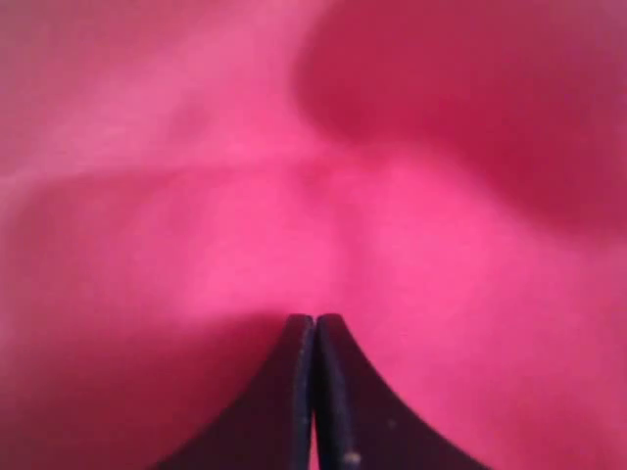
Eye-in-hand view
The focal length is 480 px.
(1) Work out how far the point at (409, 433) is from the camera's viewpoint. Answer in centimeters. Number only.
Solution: 7.0
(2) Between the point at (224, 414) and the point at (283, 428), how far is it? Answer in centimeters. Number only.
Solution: 1.0
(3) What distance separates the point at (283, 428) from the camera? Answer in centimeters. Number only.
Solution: 7.1
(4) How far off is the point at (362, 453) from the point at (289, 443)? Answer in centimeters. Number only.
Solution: 1.0
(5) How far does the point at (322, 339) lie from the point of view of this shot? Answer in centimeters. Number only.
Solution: 10.1
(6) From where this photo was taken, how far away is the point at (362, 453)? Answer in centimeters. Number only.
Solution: 6.4
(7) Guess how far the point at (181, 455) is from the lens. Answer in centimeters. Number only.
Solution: 6.3
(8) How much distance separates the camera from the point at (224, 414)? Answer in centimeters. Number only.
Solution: 7.5
